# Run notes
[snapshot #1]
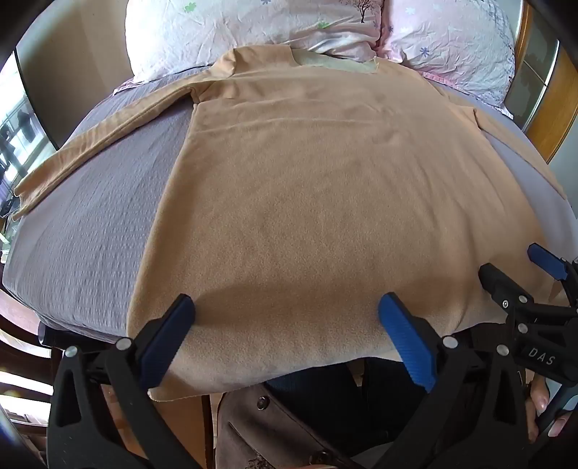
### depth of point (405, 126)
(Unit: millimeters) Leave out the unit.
198

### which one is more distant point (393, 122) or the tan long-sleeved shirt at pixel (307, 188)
point (393, 122)

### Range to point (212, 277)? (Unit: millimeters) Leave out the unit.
113

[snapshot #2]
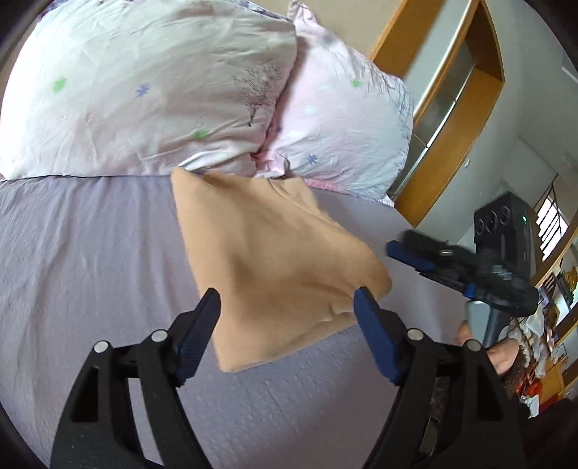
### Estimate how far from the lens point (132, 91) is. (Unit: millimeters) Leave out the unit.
186

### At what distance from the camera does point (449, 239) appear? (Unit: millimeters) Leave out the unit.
1977

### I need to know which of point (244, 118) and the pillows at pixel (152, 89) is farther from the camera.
point (244, 118)

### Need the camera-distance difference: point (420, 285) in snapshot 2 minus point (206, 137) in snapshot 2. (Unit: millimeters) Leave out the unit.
89

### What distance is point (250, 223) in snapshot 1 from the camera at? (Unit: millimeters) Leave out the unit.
133

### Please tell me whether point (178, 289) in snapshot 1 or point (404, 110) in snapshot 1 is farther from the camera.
point (404, 110) in snapshot 1

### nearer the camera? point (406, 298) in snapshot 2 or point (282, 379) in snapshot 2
point (282, 379) in snapshot 2

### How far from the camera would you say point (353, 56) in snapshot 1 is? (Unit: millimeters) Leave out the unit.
316

